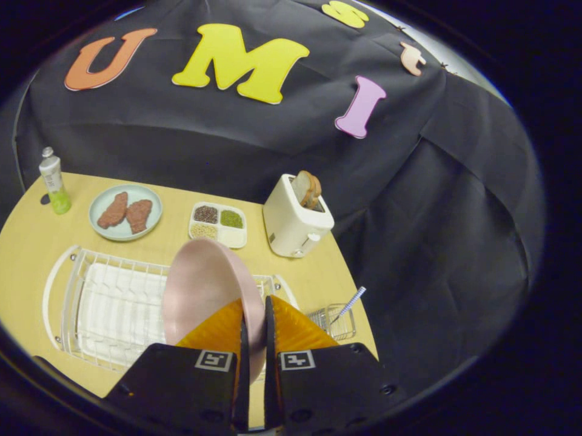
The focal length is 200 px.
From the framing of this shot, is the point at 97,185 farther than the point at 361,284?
No

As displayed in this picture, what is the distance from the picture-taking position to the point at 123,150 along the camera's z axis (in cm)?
41.6

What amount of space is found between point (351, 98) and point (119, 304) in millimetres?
928

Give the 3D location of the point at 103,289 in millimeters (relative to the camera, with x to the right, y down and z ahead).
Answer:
(-350, 160, 214)

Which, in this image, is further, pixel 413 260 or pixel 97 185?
pixel 413 260

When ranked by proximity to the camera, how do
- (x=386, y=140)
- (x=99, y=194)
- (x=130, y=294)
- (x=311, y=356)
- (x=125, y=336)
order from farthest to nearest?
1. (x=386, y=140)
2. (x=99, y=194)
3. (x=130, y=294)
4. (x=125, y=336)
5. (x=311, y=356)

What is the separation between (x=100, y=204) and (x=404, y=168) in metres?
1.233

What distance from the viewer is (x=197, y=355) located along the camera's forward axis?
0.054 m

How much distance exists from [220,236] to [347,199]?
25.85 inches

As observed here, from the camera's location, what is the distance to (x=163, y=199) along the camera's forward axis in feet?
1.598

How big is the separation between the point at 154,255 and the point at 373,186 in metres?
0.944

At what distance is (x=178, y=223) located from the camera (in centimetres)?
45.3

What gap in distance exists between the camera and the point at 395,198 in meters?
0.876

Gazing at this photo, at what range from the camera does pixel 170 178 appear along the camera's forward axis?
1.894 feet

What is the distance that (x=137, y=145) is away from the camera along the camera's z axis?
431mm

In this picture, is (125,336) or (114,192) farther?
(114,192)

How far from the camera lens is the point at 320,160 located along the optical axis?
0.721 meters

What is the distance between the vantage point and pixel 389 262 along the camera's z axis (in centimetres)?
85.2

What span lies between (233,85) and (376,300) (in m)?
1.180

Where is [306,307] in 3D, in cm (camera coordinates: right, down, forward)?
(4.6, 25.1, 43.6)

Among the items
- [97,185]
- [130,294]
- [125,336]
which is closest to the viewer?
[125,336]

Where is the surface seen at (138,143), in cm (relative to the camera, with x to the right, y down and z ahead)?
(-46.4, -28.3, 42.9)

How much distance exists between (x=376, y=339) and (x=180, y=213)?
110.9 centimetres
